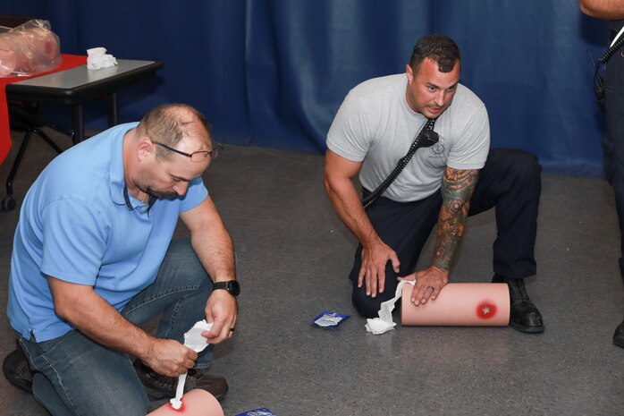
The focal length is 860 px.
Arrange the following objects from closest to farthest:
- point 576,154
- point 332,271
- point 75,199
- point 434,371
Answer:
point 75,199 < point 434,371 < point 332,271 < point 576,154

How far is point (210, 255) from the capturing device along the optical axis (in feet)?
7.39

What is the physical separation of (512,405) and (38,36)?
241 centimetres

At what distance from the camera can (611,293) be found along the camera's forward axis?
3.00m

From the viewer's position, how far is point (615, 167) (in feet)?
8.38

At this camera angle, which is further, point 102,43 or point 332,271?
point 102,43

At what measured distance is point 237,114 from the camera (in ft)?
15.8

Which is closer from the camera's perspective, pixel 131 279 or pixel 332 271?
pixel 131 279

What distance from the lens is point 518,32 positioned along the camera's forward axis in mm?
4172

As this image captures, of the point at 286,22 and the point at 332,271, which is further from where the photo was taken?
the point at 286,22

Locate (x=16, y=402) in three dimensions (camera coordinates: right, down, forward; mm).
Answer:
(-801, 526, 2334)

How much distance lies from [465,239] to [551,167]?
1063 mm

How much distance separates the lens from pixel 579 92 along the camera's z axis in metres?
4.18

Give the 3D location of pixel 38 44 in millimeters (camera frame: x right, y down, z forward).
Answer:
(-1112, -666, 3508)

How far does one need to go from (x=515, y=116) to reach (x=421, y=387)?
7.35 ft

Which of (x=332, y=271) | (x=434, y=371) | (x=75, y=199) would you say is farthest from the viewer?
(x=332, y=271)

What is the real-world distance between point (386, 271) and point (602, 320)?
0.72 metres

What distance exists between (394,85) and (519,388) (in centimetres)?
100

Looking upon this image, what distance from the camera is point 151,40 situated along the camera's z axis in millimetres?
4828

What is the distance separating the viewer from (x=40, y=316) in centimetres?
204

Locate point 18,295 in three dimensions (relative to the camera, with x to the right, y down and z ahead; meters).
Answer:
(-0.70, 0.21, 2.06)

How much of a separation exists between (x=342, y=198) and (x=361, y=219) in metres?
0.10

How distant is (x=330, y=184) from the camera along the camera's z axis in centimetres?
283
